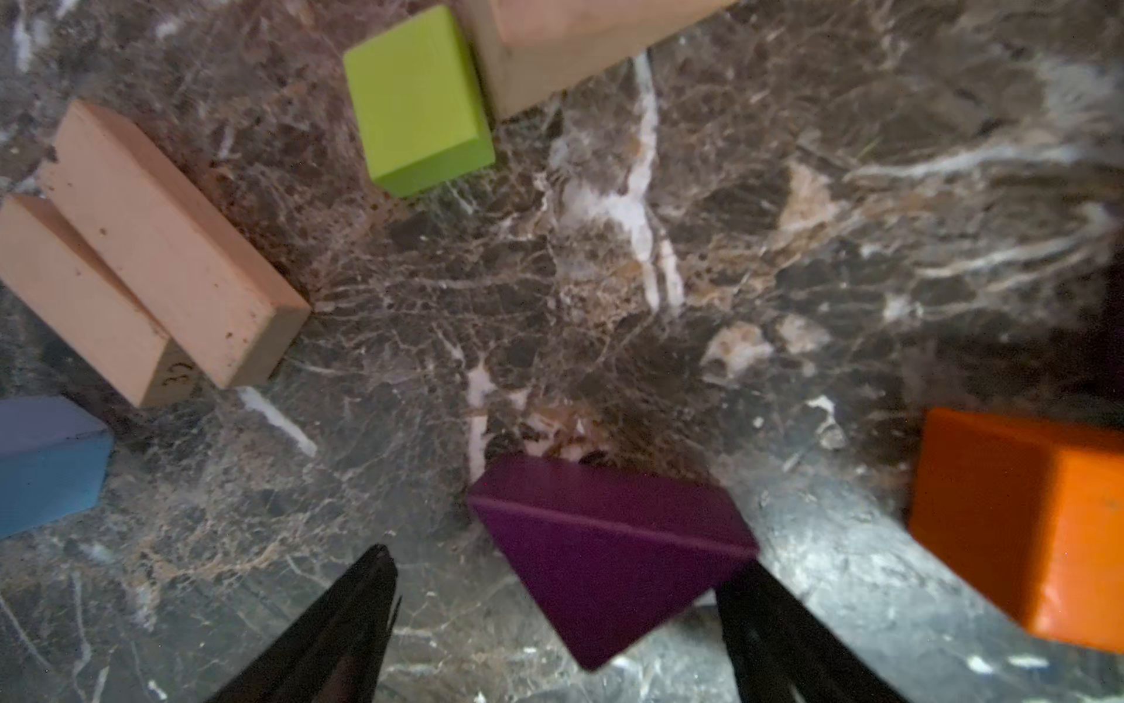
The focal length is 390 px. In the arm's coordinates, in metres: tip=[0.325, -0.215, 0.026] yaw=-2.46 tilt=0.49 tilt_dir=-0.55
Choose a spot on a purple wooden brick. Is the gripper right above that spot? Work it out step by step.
Purple wooden brick: pixel (614, 543)
Going straight down, the gripper lands at: (552, 564)
Error right in the image ≈ 0.016 m
Error up in the image ≈ 0.014 m
Image right, in the arm's axes = (cos(yaw), sin(yaw)) = (cos(-2.46), sin(-2.46)) = (-0.777, -0.630)
Image up, in the arm's axes = (-sin(yaw), cos(yaw)) = (0.630, -0.777)
Move = error right · image right + error up · image up = 0.016 · (-0.777, -0.630) + 0.014 · (0.630, -0.777) = (-0.004, -0.021) m
Goal = tip + move = (0.325, -0.215) + (-0.004, -0.021) = (0.321, -0.236) m
Distance to move = √((-0.004)² + (-0.021)²) = 0.021 m
Lined up (within 0.02 m)? 0.021 ≥ 0.02, so no
